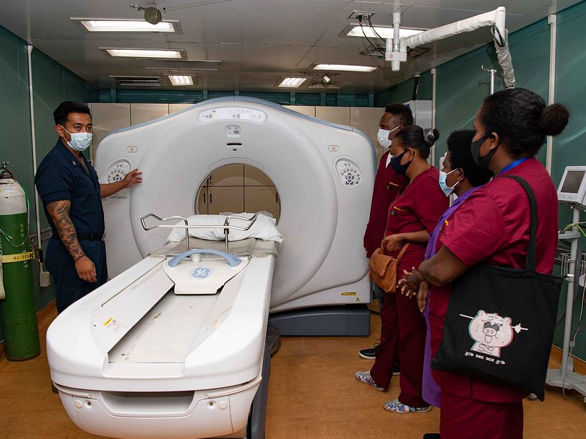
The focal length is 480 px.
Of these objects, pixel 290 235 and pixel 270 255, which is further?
pixel 290 235

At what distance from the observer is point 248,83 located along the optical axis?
578cm

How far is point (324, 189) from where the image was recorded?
3.05 m

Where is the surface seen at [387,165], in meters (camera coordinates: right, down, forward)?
(0.55, -0.31, 2.76)

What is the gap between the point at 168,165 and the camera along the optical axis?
9.69ft

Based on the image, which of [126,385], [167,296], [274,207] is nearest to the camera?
[126,385]

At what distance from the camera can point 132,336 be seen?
1.73m

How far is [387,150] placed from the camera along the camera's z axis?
309cm

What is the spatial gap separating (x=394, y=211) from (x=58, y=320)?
57.1 inches

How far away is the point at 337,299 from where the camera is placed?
130 inches

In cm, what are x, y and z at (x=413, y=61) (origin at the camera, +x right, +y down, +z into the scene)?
(109, -143, 433)

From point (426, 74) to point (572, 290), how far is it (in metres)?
3.07

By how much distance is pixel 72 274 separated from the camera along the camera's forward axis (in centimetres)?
252

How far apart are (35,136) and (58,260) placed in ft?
5.60

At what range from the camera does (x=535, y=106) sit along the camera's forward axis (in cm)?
130

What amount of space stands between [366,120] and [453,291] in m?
4.39

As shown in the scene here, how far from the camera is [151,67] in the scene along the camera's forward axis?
4754 millimetres

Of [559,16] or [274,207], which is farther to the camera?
[274,207]

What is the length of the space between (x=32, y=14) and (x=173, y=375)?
2.79 meters

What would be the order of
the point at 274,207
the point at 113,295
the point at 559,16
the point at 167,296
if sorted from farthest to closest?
the point at 274,207, the point at 559,16, the point at 167,296, the point at 113,295

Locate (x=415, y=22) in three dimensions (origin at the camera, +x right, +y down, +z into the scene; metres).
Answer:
(0.83, -1.34, 3.23)

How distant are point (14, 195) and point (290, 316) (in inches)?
74.8

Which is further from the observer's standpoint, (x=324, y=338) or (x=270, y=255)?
(x=324, y=338)
